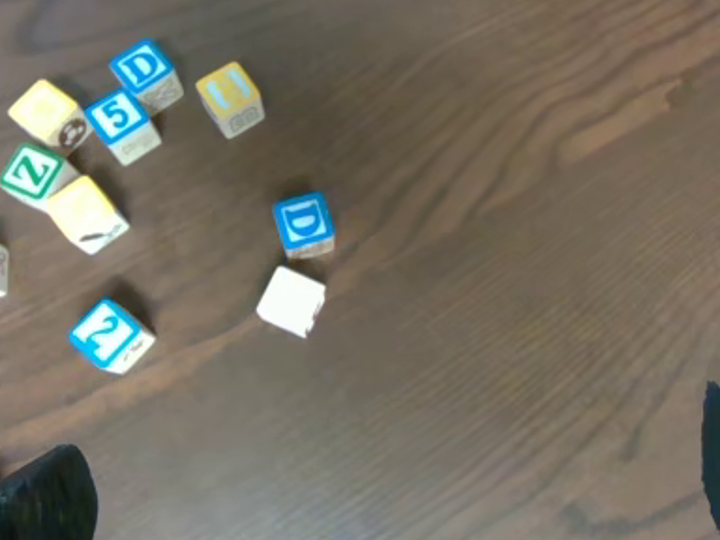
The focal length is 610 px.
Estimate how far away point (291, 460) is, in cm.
36.4
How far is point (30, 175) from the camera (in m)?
0.365
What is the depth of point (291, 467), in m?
0.362
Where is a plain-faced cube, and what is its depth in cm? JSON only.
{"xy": [293, 299], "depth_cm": 35.7}
